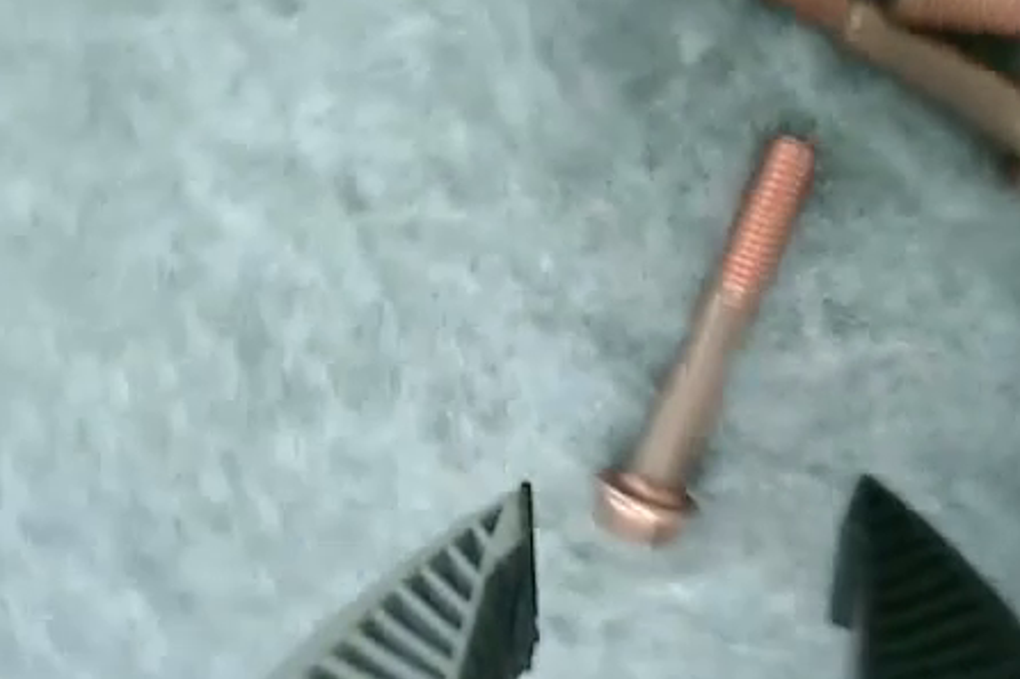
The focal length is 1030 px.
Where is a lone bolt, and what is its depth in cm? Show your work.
Position in the image: (707, 344)
Edge pixels: (625, 535), (813, 154)
Span in the image = √((813 - 625)² + (535 - 154)²) = 425 px
Physical span ≈ 7.5 cm
Distance = focal length × physical span / span in the image = 1030 × 7.5 / 425 = 18.2 cm
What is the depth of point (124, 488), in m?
0.20
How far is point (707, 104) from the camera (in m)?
0.18
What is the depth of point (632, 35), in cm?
17.5
